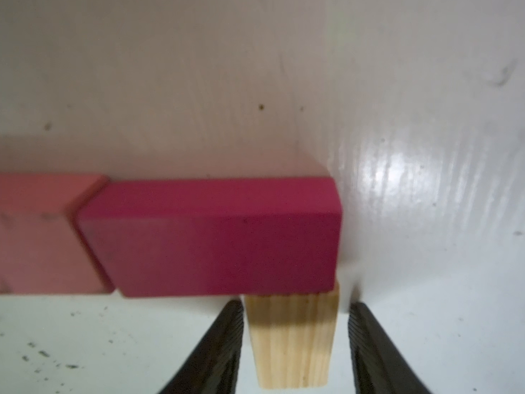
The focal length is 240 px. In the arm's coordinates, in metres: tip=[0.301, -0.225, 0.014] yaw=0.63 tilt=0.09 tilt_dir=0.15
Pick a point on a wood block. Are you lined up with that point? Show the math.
Wood block: pixel (291, 339)
Where the gripper would land: (297, 314)
Gap right in the image ~ -0.002 m
Gap up in the image ~ 0.005 m (measured in the arm's xy plane; from this camera angle, the point appears below the landing spot)
Image right, in the arm's axes = (cos(yaw), sin(yaw)) = (cos(0.63), sin(0.63)) = (0.808, 0.589)
Image up, in the arm's axes = (-sin(yaw), cos(yaw)) = (-0.589, 0.808)
Move = gap right * image right + gap up * image up = -0.002 * (0.808, 0.589) + 0.005 * (-0.589, 0.808) = (-0.005, 0.003) m
Target = tip + move = (0.301, -0.225) + (-0.005, 0.003) = (0.296, -0.222) m
Distance to move = sqrt((-0.005)**2 + 0.003**2) = 0.006 m
Lined up (within 0.02 m)? 0.006 < 0.02, so yes
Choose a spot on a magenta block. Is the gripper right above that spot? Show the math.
Magenta block: pixel (215, 236)
Where the gripper would land: (297, 314)
Gap right in the image ~ -0.020 m
Gap up in the image ~ 0.053 m
Image right, in the arm's axes = (cos(yaw), sin(yaw)) = (cos(0.63), sin(0.63)) = (0.808, 0.589)
Image up, in the arm's axes = (-sin(yaw), cos(yaw)) = (-0.589, 0.808)
Move = gap right * image right + gap up * image up = -0.020 * (0.808, 0.589) + 0.053 * (-0.589, 0.808) = (-0.047, 0.031) m
Target = tip + move = (0.301, -0.225) + (-0.047, 0.031) = (0.254, -0.194) m
Distance to move = sqrt((-0.047)**2 + 0.031**2) = 0.056 m
Lined up (within 0.02 m)? 0.056 >= 0.02, so no
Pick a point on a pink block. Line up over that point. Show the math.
Pink block: pixel (19, 233)
Where the gripper would land: (297, 314)
Gap right in the image ~ -0.063 m
Gap up in the image ~ 0.055 m
Image right, in the arm's axes = (cos(yaw), sin(yaw)) = (cos(0.63), sin(0.63)) = (0.808, 0.589)
Image up, in the arm's axes = (-sin(yaw), cos(yaw)) = (-0.589, 0.808)
Move = gap right * image right + gap up * image up = -0.063 * (0.808, 0.589) + 0.055 * (-0.589, 0.808) = (-0.083, 0.007) m
Target = tip + move = (0.301, -0.225) + (-0.083, 0.007) = (0.218, -0.218) m
Distance to move = sqrt((-0.083)**2 + 0.007**2) = 0.083 m
Lined up already (within 0.02 m)? 0.083 >= 0.02, so no
